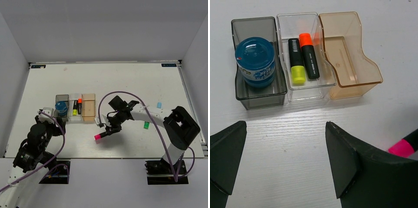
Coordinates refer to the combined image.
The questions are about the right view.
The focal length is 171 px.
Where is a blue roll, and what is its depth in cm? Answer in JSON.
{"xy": [256, 60], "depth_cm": 27.5}
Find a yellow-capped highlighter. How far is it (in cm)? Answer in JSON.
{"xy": [296, 60], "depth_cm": 34.3}
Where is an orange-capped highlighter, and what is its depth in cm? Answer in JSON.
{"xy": [308, 56], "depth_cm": 34.9}
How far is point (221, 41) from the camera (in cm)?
36.6
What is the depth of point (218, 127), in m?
0.306
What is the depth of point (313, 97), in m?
0.339
